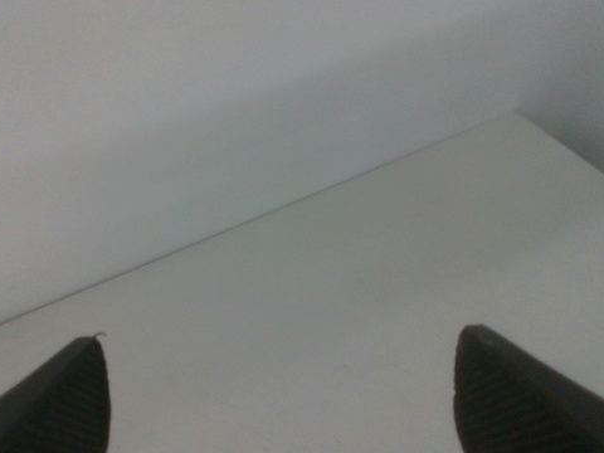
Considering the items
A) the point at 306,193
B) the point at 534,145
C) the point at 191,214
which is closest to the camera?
the point at 191,214

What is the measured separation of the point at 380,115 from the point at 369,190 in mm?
99

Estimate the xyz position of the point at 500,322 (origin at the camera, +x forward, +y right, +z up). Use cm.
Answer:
(59.9, 20.1, -9.8)

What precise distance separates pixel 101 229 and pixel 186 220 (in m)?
0.10

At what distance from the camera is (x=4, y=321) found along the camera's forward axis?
576 mm

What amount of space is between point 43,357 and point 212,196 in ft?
0.78

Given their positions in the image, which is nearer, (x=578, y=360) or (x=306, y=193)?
(x=578, y=360)

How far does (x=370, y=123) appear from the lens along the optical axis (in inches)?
26.96

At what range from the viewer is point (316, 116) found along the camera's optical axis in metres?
0.62

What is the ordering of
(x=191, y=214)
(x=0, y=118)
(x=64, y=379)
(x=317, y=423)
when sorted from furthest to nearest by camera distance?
(x=191, y=214)
(x=317, y=423)
(x=0, y=118)
(x=64, y=379)

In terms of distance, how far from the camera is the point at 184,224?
629mm

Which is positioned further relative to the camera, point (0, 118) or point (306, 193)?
point (306, 193)

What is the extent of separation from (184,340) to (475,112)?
0.49 m

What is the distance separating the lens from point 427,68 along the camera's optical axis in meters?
0.67

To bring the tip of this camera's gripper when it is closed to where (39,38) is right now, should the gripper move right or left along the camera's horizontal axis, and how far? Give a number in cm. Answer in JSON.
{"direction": "left", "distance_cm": 18.6}

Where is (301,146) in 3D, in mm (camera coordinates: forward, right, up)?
(644, -1, 90)

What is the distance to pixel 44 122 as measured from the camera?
0.45m

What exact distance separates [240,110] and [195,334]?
236 mm

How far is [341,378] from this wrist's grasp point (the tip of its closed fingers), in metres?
0.46

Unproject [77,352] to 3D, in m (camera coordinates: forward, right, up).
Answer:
(0.104, -0.042, -0.024)

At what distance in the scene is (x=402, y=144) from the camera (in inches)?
29.43

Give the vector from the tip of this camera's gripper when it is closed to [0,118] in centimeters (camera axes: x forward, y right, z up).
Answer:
(31.0, -22.9, 11.5)

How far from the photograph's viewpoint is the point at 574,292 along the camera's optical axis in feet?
2.04

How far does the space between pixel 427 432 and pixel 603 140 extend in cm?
62.3

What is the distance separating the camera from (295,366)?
56.9 centimetres

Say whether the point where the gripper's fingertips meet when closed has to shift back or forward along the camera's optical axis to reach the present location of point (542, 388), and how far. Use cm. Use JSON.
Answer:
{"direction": "back", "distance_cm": 2.8}

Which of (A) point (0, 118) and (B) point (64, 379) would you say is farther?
(A) point (0, 118)
